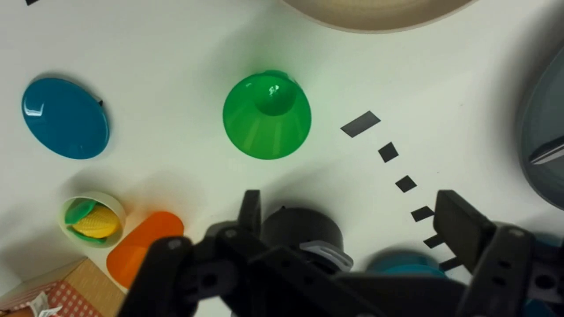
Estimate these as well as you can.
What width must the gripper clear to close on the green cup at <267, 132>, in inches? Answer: Around 3.4 in
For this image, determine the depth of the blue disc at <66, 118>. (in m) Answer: Around 0.364 m
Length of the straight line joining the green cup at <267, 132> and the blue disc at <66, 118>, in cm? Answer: Around 23.5 cm
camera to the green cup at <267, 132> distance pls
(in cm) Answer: Around 31.4 cm
